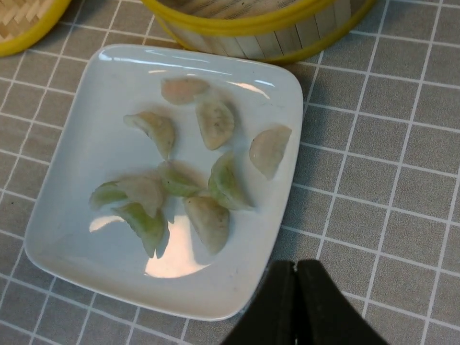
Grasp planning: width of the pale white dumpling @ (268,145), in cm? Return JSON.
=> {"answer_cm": 2.9}
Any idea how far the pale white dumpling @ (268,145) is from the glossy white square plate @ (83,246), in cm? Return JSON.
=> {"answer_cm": 19.8}
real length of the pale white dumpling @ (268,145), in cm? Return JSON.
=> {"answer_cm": 4.2}
